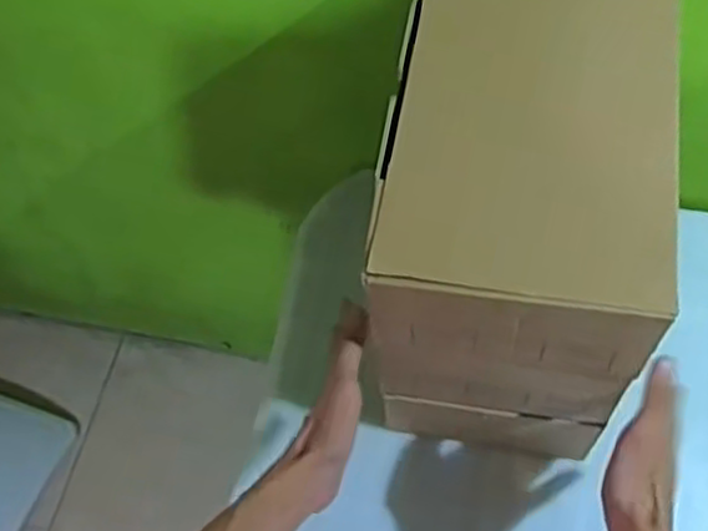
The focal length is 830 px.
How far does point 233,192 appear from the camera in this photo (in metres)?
1.104

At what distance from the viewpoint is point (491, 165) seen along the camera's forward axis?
1.815ft

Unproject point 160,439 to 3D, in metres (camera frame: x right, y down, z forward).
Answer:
(-0.394, 0.353, 1.705)

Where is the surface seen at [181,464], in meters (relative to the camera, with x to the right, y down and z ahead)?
(-0.350, 0.403, 1.701)

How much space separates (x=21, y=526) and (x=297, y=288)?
102.1 cm

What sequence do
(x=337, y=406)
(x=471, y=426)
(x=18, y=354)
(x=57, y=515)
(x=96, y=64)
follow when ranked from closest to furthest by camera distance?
(x=337, y=406)
(x=471, y=426)
(x=96, y=64)
(x=57, y=515)
(x=18, y=354)

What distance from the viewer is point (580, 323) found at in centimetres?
53.4

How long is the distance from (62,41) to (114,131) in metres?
0.152

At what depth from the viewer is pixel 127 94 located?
97.0 centimetres

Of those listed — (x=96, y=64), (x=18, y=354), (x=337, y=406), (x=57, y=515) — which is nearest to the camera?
(x=337, y=406)

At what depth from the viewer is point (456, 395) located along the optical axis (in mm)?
688

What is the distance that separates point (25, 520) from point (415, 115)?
137.1 cm

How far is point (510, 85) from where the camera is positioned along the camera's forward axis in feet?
1.843

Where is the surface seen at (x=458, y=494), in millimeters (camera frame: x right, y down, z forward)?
(98, 215, 783)

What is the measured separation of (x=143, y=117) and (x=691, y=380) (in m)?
0.685

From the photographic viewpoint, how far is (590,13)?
0.573 m

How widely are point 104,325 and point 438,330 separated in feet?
4.670

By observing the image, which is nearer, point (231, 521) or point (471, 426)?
point (231, 521)

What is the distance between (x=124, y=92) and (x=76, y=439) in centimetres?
94.6

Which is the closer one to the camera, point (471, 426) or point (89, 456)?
point (471, 426)

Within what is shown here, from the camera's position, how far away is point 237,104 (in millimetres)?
978

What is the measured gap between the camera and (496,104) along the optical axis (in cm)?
56.0

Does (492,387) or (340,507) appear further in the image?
(340,507)
